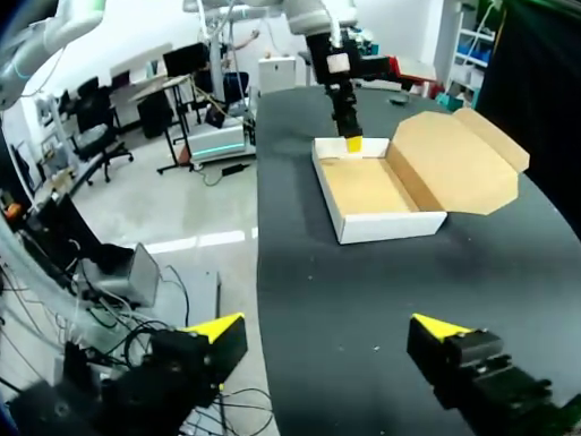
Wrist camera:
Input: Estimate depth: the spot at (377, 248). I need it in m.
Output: Approximately 0.272 m.
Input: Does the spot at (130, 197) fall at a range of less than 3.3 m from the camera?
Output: Yes.
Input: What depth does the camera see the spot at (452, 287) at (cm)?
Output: That's 22.3 cm.
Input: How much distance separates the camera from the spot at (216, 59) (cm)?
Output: The spot at (216, 59) sits about 148.3 cm away.
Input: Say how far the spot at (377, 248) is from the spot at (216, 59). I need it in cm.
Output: Approximately 188.9 cm.
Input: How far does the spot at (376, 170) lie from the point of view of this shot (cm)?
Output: Maybe 38.4 cm.
